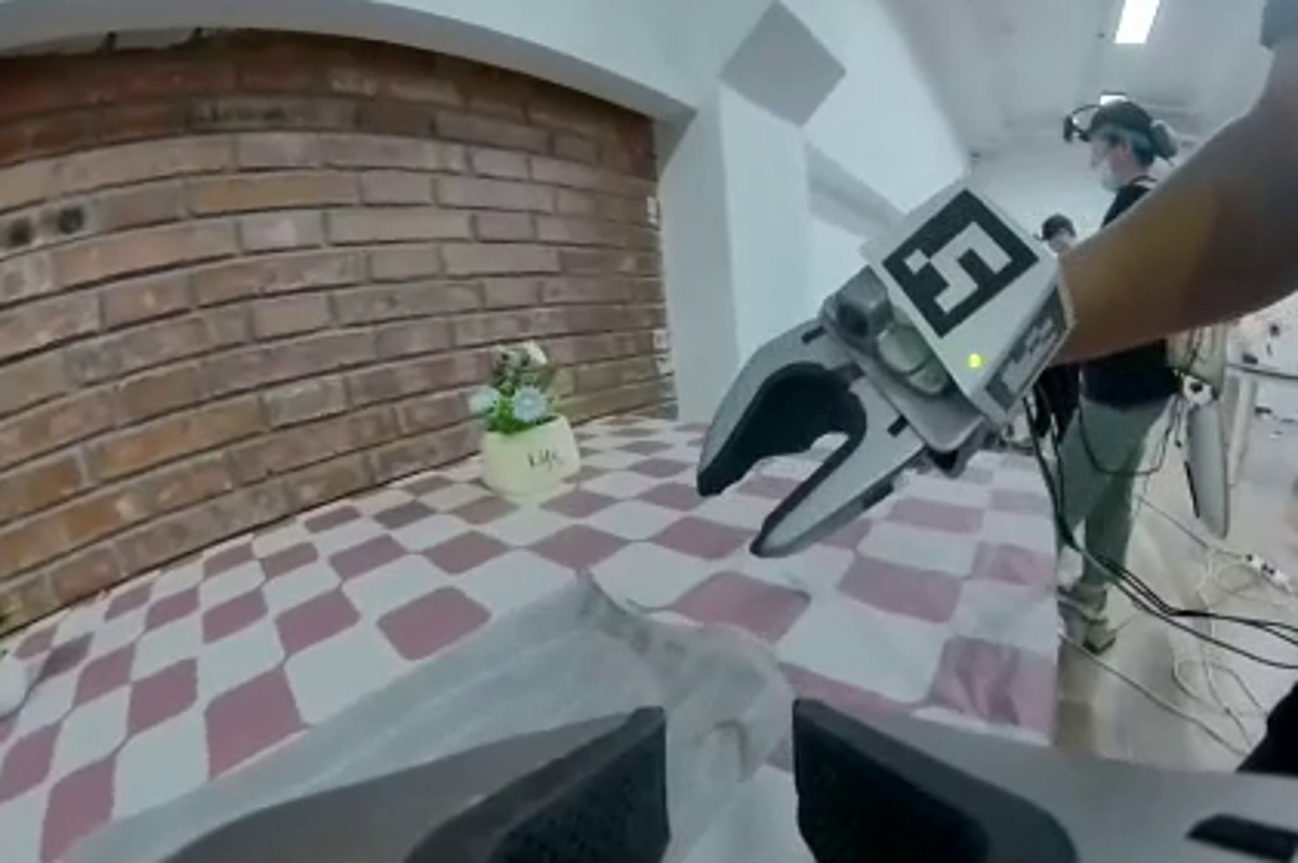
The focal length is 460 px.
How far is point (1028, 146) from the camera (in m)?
3.752
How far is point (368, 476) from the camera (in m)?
0.598
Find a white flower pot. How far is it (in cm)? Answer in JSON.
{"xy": [522, 463], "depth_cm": 53.7}
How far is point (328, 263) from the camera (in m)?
0.504
